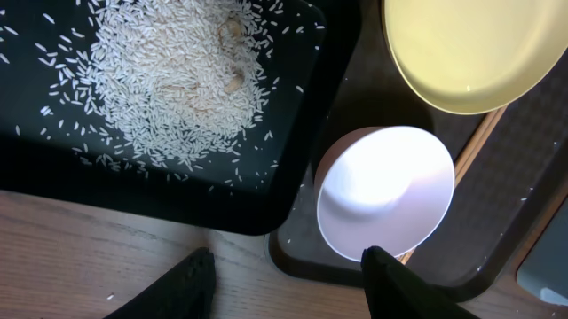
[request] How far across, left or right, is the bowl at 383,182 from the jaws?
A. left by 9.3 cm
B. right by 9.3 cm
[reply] B
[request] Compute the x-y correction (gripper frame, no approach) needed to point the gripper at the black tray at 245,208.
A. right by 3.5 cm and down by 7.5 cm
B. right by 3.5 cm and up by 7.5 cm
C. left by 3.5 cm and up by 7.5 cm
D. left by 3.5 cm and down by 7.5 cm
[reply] D
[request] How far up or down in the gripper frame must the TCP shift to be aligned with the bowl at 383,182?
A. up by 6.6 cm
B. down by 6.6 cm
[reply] B
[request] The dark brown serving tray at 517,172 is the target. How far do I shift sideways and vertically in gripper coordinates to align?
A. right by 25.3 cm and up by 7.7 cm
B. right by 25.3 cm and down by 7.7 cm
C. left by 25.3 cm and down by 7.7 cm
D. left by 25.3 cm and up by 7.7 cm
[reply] B
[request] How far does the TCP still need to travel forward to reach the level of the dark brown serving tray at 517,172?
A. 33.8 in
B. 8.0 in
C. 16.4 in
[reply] B
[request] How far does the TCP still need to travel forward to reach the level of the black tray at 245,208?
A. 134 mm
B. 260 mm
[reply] A
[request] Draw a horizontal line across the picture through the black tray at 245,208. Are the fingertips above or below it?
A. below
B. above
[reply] A
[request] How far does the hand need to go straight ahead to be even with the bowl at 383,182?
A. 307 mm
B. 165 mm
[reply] B
